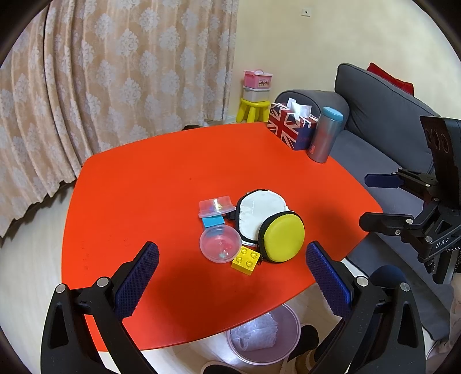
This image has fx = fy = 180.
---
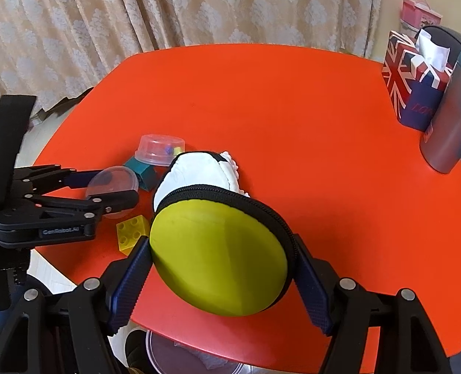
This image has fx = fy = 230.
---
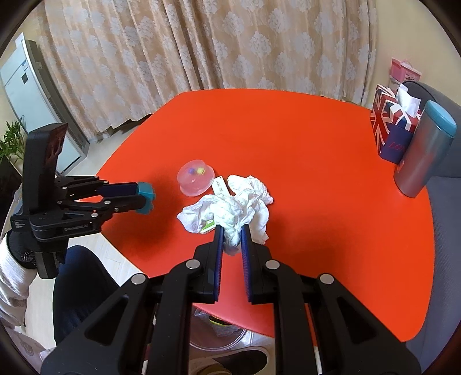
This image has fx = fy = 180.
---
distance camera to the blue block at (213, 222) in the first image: 0.264 m
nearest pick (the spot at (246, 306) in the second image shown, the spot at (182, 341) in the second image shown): the spot at (246, 306) in the second image shown
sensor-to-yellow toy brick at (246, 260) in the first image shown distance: 0.236 m
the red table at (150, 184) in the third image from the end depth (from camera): 0.350 m
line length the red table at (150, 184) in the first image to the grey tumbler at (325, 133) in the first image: 0.453 m
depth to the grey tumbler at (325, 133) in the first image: 0.410 m
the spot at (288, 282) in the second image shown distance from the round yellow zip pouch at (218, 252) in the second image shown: 0.036 m
